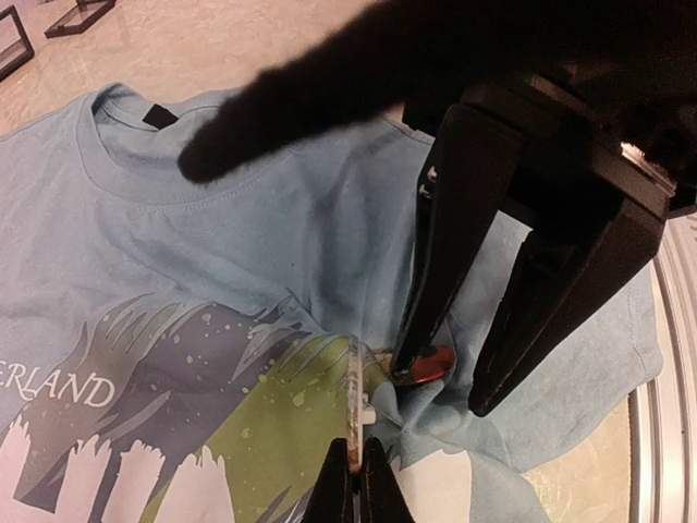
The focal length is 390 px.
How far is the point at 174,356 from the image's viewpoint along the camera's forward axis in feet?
0.513

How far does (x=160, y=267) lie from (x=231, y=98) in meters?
0.126

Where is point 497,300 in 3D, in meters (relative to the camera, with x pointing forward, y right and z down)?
(0.176, 0.071, 0.018)

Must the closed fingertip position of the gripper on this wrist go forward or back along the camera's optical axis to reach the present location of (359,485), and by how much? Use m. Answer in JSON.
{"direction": "back", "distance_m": 0.017}

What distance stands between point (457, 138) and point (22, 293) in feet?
0.761

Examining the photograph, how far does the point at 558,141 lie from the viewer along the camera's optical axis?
0.085 metres

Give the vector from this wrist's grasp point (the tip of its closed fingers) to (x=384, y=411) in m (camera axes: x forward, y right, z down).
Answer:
(0.046, 0.012, 0.007)

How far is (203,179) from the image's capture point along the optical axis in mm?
200

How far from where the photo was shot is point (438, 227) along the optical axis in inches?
3.73

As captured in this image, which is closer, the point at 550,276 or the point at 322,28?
the point at 550,276

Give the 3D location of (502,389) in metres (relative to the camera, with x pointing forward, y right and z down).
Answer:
(0.101, 0.044, 0.037)

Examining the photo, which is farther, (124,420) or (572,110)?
(124,420)

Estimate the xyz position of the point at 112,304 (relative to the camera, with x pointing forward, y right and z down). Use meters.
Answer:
(0.166, -0.118, 0.021)

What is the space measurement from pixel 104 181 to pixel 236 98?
0.101 meters

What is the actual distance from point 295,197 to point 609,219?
0.149m

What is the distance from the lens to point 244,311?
0.548 feet

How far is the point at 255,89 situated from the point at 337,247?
5.68 inches

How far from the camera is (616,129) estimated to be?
0.279ft

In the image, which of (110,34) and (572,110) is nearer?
(572,110)

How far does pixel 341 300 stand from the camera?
0.556ft

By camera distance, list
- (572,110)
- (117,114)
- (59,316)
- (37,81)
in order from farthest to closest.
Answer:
(37,81) > (117,114) > (59,316) > (572,110)

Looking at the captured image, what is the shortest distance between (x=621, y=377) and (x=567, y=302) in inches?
4.98

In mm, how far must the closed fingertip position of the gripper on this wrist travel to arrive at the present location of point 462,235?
63

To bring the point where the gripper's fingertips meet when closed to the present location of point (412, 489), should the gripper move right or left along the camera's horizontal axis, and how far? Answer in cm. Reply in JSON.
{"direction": "right", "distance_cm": 2.3}

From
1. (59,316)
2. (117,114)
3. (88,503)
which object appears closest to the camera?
(88,503)

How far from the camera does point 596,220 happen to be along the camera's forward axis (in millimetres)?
91

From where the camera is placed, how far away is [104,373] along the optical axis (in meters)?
0.153
